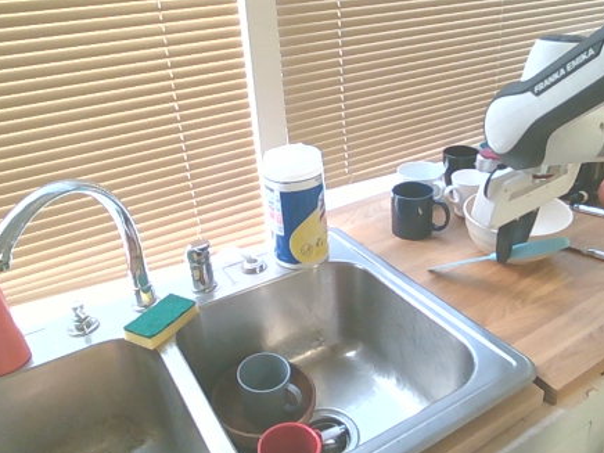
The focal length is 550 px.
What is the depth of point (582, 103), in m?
0.52
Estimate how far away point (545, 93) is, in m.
0.56
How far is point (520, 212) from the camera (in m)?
0.78
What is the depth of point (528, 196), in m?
0.78
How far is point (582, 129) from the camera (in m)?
0.60
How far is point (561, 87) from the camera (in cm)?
53.9
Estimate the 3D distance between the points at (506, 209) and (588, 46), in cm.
29.8
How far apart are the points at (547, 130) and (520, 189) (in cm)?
20.6
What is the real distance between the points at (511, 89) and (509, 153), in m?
0.07
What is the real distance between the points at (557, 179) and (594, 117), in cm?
22.1
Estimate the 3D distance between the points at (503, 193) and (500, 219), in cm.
4.6
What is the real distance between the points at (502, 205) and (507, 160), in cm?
14.0
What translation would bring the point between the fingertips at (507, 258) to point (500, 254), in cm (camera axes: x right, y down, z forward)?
-1.5, -0.8, -1.4
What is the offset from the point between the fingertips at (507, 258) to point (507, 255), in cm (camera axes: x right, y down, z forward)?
-0.9, -0.8, -2.6
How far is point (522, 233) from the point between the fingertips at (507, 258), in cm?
5.1
